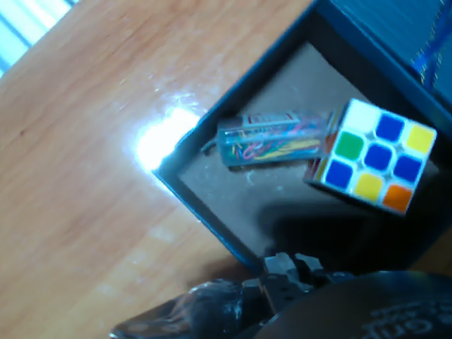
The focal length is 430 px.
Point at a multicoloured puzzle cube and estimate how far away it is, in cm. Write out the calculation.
Location: (372, 168)
Edges: (330, 139), (421, 174)
Apparent size = √((421 - 330)² + (174 - 139)²) = 97 px
Real size ≈ 5.8 cm
Distance from the camera = focal length × real size / apparent size = 430 × 5.8 / 97 = 25.7 cm
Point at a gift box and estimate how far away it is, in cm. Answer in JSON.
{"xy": [271, 215], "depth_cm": 31.9}
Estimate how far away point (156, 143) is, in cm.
32.3
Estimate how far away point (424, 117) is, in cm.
26.5
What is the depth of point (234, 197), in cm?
31.9
